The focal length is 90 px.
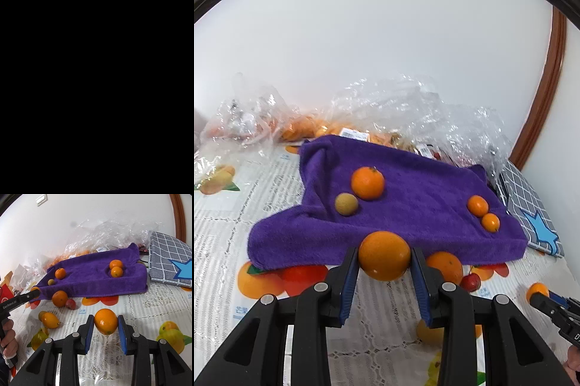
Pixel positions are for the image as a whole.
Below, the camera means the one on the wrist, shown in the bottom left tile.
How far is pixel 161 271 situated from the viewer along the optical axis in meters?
0.18

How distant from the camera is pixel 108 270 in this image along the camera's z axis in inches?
10.67

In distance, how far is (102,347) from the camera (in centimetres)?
11.7

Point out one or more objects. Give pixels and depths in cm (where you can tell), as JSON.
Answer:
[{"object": "tablecloth", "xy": [148, 305], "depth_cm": 14.9}, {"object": "oval orange fruit", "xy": [50, 320], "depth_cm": 15.8}, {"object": "red fruit", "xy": [70, 304], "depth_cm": 18.5}, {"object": "blue star", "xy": [191, 271]}]

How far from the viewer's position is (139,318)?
0.14 m

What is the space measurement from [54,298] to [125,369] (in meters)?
0.20

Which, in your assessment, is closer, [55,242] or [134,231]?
[134,231]

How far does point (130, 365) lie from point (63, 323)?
0.489 ft

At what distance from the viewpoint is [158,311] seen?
132 millimetres

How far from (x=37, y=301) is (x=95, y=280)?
0.735ft

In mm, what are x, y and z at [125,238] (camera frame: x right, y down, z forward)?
(122, -223, 332)

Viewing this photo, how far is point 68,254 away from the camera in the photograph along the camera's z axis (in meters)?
0.46

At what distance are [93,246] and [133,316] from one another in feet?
1.28

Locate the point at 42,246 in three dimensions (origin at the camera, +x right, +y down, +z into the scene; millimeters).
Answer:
(-396, -312, 519)

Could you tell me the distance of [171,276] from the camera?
15.6 centimetres

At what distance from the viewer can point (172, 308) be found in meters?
0.12

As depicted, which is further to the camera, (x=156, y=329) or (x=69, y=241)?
(x=69, y=241)

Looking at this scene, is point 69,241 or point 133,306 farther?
point 69,241
